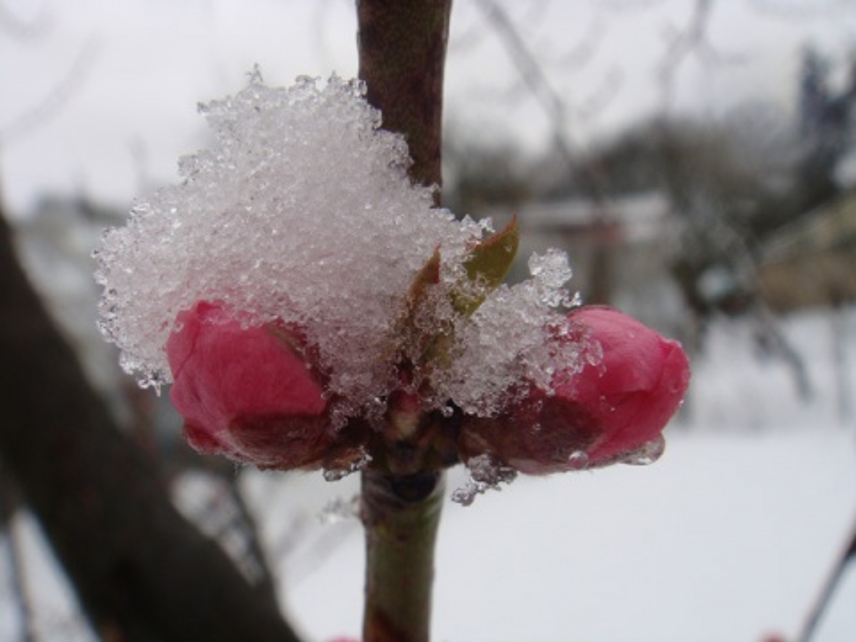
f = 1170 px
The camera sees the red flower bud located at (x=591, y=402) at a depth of 7.2 cm.
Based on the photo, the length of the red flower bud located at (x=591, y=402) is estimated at 1.5 cm.
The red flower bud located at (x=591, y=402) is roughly 0.9 cm across.
